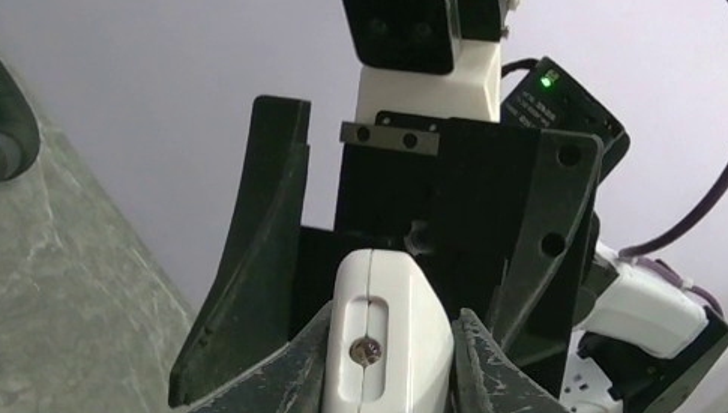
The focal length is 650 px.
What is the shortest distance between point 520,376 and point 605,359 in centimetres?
49.2

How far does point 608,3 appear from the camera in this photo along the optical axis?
85.5 cm

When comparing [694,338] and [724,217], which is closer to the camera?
[694,338]

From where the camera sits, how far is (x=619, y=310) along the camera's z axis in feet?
1.404

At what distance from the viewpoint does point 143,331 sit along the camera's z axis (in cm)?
67.3

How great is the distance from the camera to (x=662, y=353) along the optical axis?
1.650 feet

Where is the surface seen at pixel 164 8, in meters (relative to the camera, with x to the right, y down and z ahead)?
(-0.252, -0.253, 0.874)

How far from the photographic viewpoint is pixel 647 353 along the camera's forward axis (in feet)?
1.734

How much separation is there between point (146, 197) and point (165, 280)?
119 mm

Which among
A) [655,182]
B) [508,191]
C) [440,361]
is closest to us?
[440,361]

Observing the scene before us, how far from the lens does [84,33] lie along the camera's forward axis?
2.892 feet

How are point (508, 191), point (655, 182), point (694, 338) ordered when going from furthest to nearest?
point (655, 182) → point (694, 338) → point (508, 191)

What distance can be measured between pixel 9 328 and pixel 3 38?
53.3cm

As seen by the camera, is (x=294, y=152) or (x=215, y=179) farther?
(x=215, y=179)

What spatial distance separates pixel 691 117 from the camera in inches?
33.76

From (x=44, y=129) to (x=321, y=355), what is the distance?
782 millimetres

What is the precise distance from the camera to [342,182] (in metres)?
0.274

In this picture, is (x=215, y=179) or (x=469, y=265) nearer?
(x=469, y=265)

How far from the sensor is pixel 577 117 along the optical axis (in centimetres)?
30.6

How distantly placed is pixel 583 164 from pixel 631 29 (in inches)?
29.04

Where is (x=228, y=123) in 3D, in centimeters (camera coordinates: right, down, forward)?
(-17.0, -10.5, 86.1)

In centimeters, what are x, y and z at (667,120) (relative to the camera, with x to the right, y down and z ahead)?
(41.7, -11.8, 85.7)

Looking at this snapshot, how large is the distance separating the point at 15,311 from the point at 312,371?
491 millimetres
